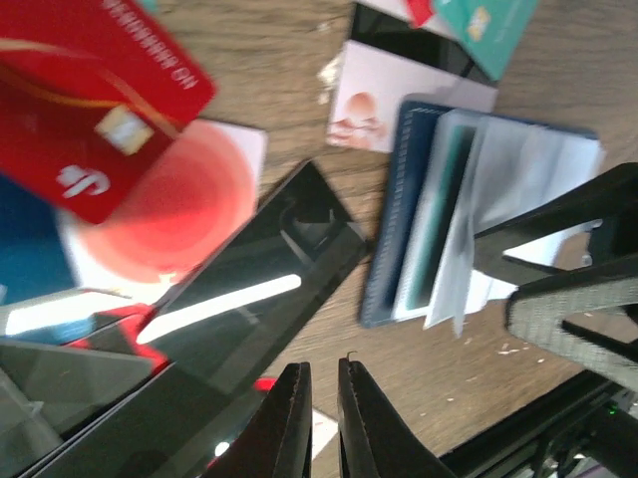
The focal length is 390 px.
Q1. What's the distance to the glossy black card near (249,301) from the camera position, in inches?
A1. 5.8 in

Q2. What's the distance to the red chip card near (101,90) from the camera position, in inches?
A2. 3.9 in

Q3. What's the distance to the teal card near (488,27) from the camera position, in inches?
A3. 6.3 in

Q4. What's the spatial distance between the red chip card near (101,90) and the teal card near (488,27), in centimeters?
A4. 14.9 cm

